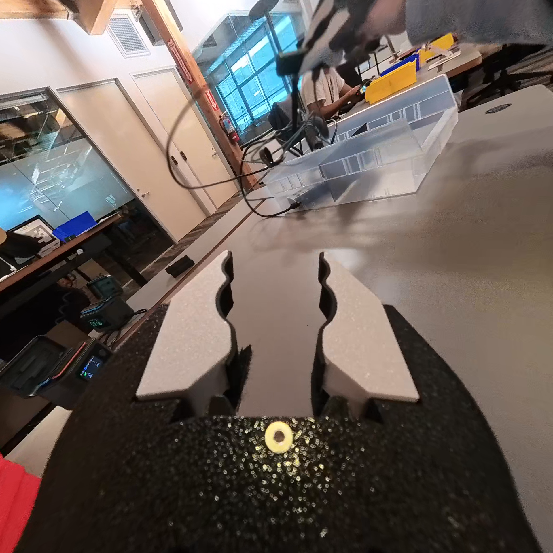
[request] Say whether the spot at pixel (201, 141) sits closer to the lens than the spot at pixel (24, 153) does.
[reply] No
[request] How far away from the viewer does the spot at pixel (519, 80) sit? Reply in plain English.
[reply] It's roughly 221 centimeters from the lens.
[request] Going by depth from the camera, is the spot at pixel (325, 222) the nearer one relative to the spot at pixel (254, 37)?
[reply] Yes
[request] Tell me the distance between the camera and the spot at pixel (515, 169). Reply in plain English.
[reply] Its depth is about 27 centimeters.
